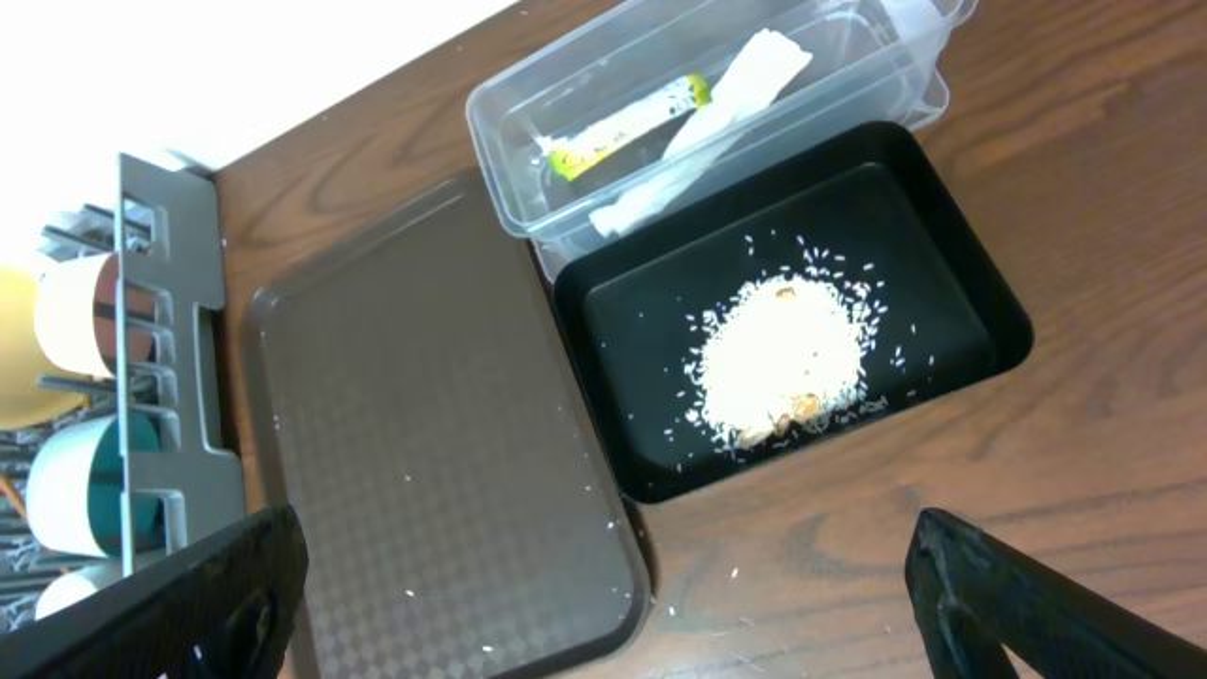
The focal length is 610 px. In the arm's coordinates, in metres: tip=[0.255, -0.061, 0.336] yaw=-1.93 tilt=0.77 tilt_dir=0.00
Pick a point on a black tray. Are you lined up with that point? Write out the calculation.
Black tray: pixel (857, 197)
Where the gripper would land if lowered straight down: (765, 524)
Offset right in the picture: about 0.080 m
Offset up in the picture: about 0.227 m
Picture right, in the arm's axes = (cos(yaw), sin(yaw)) = (cos(-1.93), sin(-1.93)) = (-0.352, -0.936)
Picture up, in the arm's axes = (-sin(yaw), cos(yaw)) = (0.936, -0.352)
Move = offset right * picture right + offset up * picture up = 0.080 * (-0.352, -0.936) + 0.227 * (0.936, -0.352) = (0.184, -0.155) m
Goal = tip + move = (0.255, -0.061) + (0.184, -0.155) = (0.439, -0.216) m
Length of the move = sqrt(0.184^2 + (-0.155)^2) = 0.241 m
Lined up (within 0.02 m)? 0.241 >= 0.02, so no
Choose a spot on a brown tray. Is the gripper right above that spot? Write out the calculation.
Brown tray: pixel (429, 446)
Where the gripper would land if lowered straight down: (765, 524)
Offset right in the picture: about -0.263 m
Offset up in the picture: about 0.058 m
Picture right, in the arm's axes = (cos(yaw), sin(yaw)) = (cos(-1.93), sin(-1.93)) = (-0.352, -0.936)
Picture up, in the arm's axes = (-sin(yaw), cos(yaw)) = (0.936, -0.352)
Move = offset right * picture right + offset up * picture up = -0.263 * (-0.352, -0.936) + 0.058 * (0.936, -0.352) = (0.147, 0.226) m
Goal = tip + move = (0.255, -0.061) + (0.147, 0.226) = (0.402, 0.165) m
Length of the move = sqrt(0.147^2 + 0.226^2) = 0.270 m
Lined up (within 0.02 m)? 0.270 >= 0.02, so no
